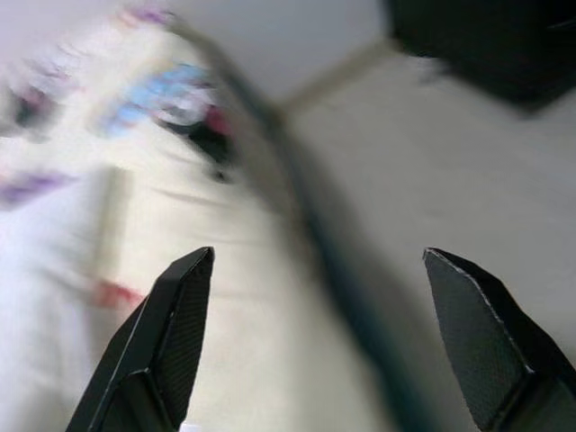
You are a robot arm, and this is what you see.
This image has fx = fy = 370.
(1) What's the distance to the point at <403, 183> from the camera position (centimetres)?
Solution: From the viewpoint of this photo, the point at <403, 183> is 86.4 centimetres away.
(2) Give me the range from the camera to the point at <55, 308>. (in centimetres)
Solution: The camera sees the point at <55, 308> at a depth of 26.0 centimetres.
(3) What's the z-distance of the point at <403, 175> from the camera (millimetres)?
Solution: From the lens, the point at <403, 175> is about 874 millimetres away.
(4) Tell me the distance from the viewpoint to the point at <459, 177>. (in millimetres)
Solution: From the lens, the point at <459, 177> is about 827 millimetres away.
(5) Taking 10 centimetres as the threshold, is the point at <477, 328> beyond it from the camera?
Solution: No.
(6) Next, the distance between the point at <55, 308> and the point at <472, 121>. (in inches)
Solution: Straight-line distance, the point at <55, 308> to the point at <472, 121>: 36.3 inches.
